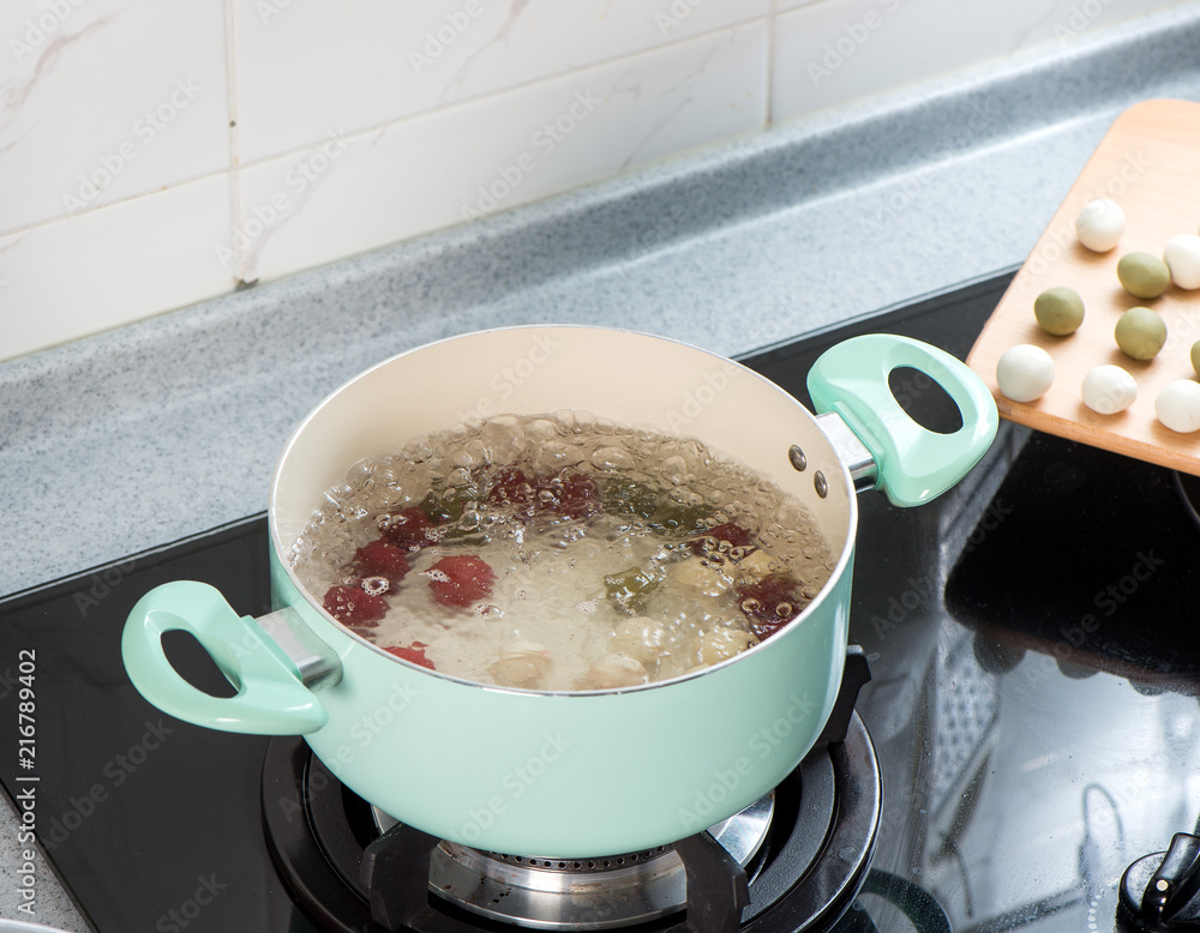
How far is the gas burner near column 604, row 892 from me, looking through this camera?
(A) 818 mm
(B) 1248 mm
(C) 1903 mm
(A) 818 mm
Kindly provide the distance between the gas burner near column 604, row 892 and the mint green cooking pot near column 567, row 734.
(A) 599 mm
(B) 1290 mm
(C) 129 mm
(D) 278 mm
(C) 129 mm
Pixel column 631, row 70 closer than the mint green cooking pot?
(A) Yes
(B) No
(B) No
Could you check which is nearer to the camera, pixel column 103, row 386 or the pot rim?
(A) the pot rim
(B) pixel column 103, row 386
(A) the pot rim
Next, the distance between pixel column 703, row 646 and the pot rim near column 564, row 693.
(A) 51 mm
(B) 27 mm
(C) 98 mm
(C) 98 mm
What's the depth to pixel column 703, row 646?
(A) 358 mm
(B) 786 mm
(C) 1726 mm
(B) 786 mm
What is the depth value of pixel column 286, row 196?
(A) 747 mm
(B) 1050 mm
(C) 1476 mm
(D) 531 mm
(B) 1050 mm
